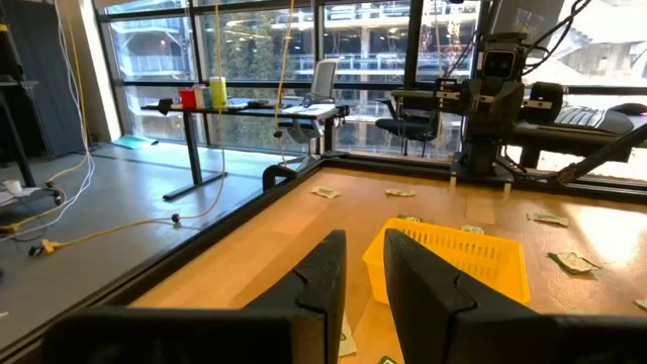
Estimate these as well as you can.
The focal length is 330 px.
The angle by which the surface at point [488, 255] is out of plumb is 15°.
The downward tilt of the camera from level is 21°.
